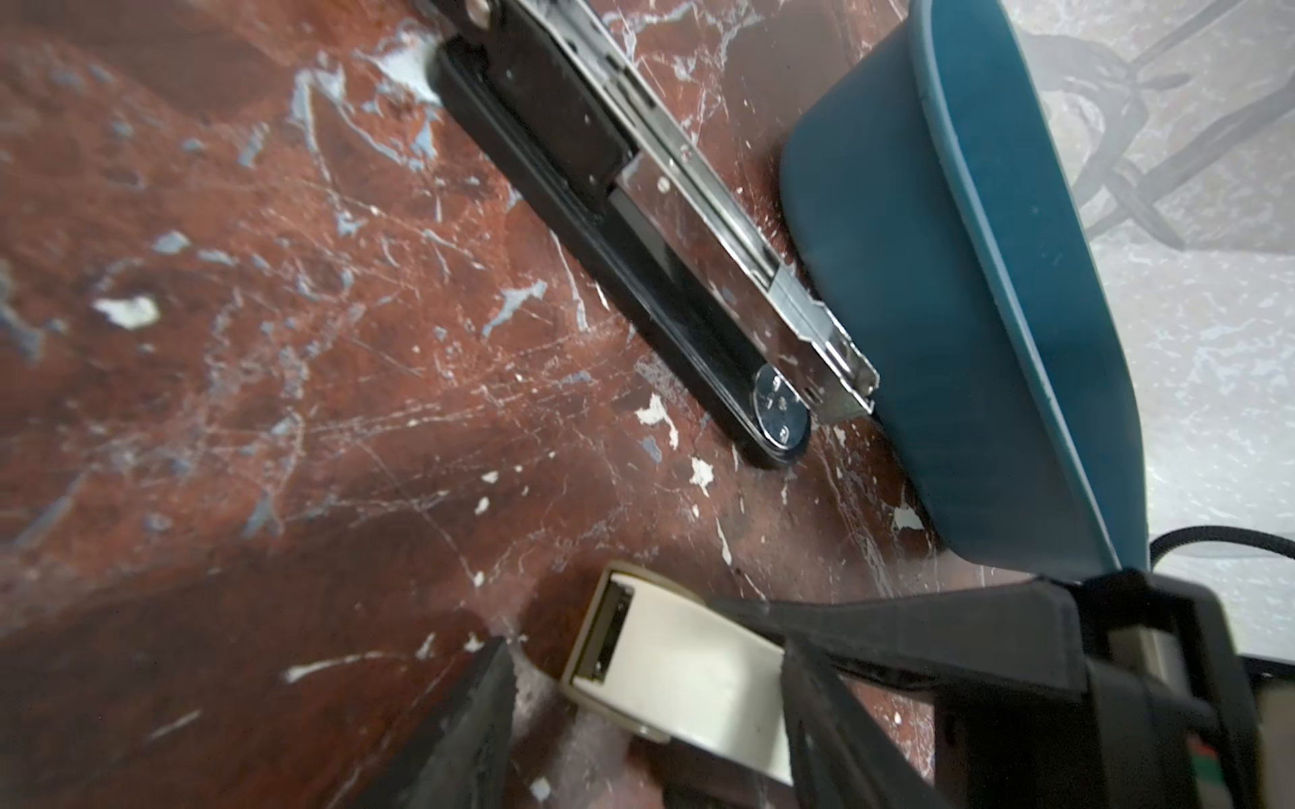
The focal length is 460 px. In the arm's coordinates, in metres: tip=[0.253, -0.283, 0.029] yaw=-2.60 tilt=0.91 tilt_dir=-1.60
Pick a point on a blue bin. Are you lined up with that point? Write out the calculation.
Blue bin: at (911, 280)
Where the gripper would land, going straight down: (641, 664)
Error right in the picture ≈ 0.102 m
Error up in the picture ≈ 0.106 m
Picture right, in the arm's axes = (cos(yaw), sin(yaw)) = (cos(-2.60), sin(-2.60)) = (-0.857, -0.516)
Picture up, in the arm's axes = (-sin(yaw), cos(yaw)) = (0.516, -0.857)
Move = error right * picture right + error up * picture up = 0.102 * (-0.857, -0.516) + 0.106 * (0.516, -0.857) = (-0.033, -0.143) m
New position = tip + move = (0.253, -0.283) + (-0.033, -0.143) = (0.220, -0.426) m
Distance to move = sqrt((-0.033)^2 + (-0.143)^2) = 0.147 m
Lined up (within 0.02 m)? 0.147 >= 0.02, so no
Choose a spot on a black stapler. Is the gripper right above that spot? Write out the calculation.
Black stapler: at (631, 280)
Where the gripper would land, going straight down: (641, 664)
Error right in the picture ≈ 0.005 m (as if seen from straight overhead; perspective puts the point's pixel left of the landing spot)
Error up in the picture ≈ 0.089 m
Picture right, in the arm's axes = (cos(yaw), sin(yaw)) = (cos(-2.60), sin(-2.60)) = (-0.857, -0.516)
Picture up, in the arm's axes = (-sin(yaw), cos(yaw)) = (0.516, -0.857)
Move = error right * picture right + error up * picture up = 0.005 * (-0.857, -0.516) + 0.089 * (0.516, -0.857) = (0.042, -0.079) m
New position = tip + move = (0.253, -0.283) + (0.042, -0.079) = (0.295, -0.362) m
Distance to move = sqrt(0.042^2 + (-0.079)^2) = 0.089 m
Lined up (within 0.02 m)? 0.089 >= 0.02, so no
